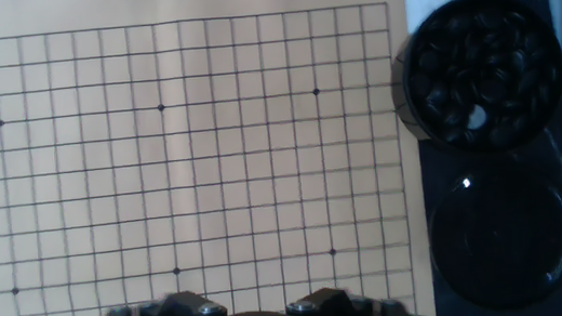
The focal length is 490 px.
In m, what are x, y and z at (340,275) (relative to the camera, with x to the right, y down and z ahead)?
(0.052, 0.103, 0.429)

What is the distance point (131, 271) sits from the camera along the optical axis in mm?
414

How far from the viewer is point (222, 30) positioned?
0.417 m

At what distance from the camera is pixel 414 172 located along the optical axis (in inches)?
17.08

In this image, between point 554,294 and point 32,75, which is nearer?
point 32,75

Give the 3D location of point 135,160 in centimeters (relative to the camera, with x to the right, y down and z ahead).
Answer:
(-12.4, 0.2, 41.3)

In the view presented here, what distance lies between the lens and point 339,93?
427 millimetres

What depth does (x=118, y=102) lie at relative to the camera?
16.17 inches

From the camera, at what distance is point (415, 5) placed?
430 millimetres

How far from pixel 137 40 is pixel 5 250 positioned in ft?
0.683

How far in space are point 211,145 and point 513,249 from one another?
28.2 centimetres

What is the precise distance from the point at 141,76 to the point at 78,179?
0.102m

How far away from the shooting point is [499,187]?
0.437 meters

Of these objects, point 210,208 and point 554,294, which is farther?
point 554,294

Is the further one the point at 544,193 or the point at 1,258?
the point at 544,193

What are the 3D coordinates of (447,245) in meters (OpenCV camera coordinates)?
(0.147, 0.077, 0.435)

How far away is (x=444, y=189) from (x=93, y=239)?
0.307 m

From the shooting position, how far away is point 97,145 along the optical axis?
410mm

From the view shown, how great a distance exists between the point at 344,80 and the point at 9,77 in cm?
28.3

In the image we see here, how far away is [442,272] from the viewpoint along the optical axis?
434 mm

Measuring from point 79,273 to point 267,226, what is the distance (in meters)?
0.164
